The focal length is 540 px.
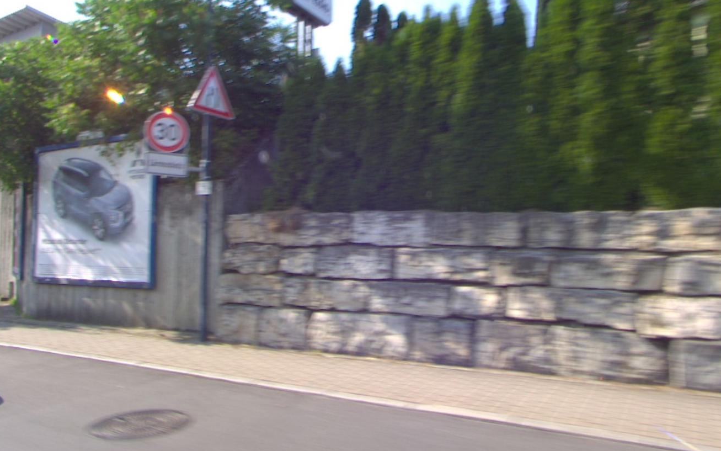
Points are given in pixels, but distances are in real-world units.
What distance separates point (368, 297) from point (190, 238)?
3671 mm

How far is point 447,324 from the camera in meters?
6.84

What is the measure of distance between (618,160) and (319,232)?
423 cm

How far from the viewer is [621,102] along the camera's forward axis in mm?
6592

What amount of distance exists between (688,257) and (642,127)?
1604mm

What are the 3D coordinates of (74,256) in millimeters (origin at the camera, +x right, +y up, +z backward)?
(-5709, -614, -11103)

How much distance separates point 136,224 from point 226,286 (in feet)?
8.20

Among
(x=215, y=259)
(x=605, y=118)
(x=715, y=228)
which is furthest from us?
(x=215, y=259)

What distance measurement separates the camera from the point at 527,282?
6523 mm

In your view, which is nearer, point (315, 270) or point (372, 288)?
point (372, 288)

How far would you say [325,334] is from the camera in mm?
7634

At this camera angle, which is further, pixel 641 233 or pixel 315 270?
pixel 315 270

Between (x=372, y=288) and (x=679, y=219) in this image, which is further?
(x=372, y=288)

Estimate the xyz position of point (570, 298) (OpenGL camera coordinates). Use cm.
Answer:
(244, -81, -616)

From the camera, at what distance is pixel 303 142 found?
9006 millimetres

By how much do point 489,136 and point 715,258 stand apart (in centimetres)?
309

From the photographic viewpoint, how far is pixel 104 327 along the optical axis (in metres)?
10.2

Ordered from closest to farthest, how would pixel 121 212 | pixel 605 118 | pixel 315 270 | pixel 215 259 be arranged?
pixel 605 118 < pixel 315 270 < pixel 215 259 < pixel 121 212

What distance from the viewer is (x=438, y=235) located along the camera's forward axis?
7.32 m

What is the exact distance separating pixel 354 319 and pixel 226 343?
89.9 inches

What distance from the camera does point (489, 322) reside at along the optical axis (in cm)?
652

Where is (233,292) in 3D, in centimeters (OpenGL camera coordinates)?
(-203, -104, -878)

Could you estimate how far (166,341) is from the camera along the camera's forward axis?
8.62 m
